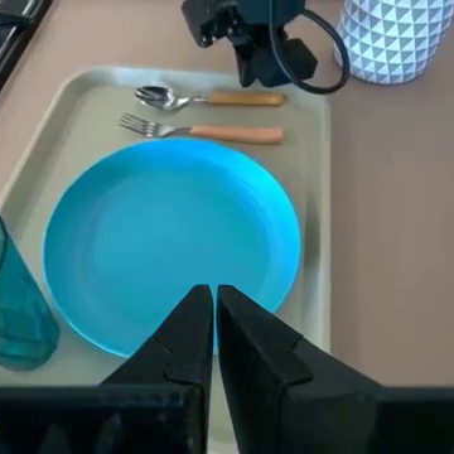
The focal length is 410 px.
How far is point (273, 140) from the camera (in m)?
0.500
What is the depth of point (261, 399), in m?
0.066
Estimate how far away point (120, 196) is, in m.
0.463
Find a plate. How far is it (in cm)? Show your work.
Position in the image: (174, 220)
Edge pixels: (46, 277), (289, 201)
Apparent span = √((289 − 46)² + (277 − 201)²) = 255 px
True span ≈ 25.1 cm
Depth = focal length × true span / apparent span = 410 × 25.1 / 255 = 40.4 cm
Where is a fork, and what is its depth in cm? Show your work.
Position in the image: (266, 136)
Edge pixels: (120, 123), (283, 138)
Apparent span = √((283 − 120)² + (138 − 123)²) = 164 px
True span ≈ 20.9 cm
Depth = focal length × true span / apparent span = 410 × 20.9 / 164 = 52.2 cm
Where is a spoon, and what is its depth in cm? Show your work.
Position in the image: (157, 96)
Edge pixels: (135, 96), (278, 105)
Apparent span = √((278 − 135)² + (105 − 96)²) = 143 px
True span ≈ 19.1 cm
Depth = focal length × true span / apparent span = 410 × 19.1 / 143 = 54.8 cm
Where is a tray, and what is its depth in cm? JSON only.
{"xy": [95, 95], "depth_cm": 57.1}
